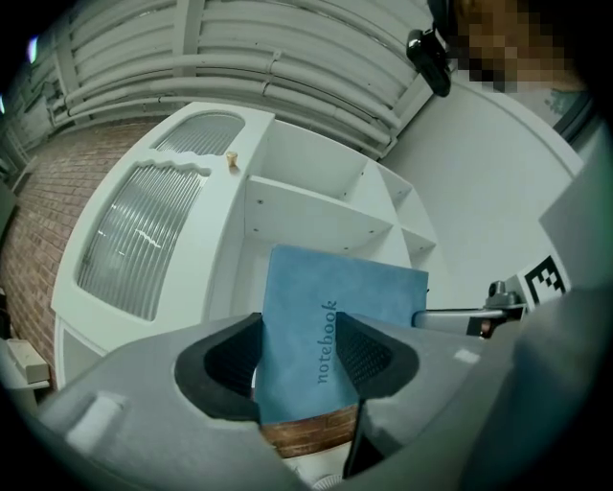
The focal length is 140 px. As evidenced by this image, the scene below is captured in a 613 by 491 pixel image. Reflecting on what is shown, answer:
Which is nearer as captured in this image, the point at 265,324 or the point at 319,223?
the point at 265,324

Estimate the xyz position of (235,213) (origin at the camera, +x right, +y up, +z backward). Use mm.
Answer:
(-116, 50, -230)

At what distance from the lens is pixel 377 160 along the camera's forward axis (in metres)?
1.284

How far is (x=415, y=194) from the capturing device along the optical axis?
22.56 inches

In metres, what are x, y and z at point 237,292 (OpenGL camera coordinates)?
(-0.189, -0.143, -0.377)

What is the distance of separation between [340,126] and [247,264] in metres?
1.171

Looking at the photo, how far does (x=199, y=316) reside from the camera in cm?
12.8

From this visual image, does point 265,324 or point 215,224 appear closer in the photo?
point 265,324

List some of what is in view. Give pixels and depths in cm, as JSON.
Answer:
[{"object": "notebook", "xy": [330, 316], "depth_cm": 11.0}]

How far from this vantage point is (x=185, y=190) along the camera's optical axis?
7.46 inches

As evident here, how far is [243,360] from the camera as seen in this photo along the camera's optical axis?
0.247 feet

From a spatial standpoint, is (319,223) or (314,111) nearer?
(319,223)

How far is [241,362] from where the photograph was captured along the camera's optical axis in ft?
0.238

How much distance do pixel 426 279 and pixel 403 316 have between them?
0.056 meters

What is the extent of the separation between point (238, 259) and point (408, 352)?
429 millimetres

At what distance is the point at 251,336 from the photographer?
86 millimetres

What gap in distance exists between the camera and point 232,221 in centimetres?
22.0

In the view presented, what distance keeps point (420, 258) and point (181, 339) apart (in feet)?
2.316
